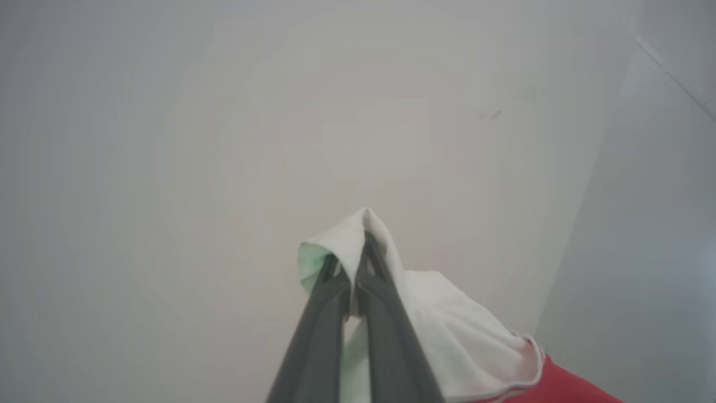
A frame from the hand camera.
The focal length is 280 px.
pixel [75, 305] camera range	299 millimeters
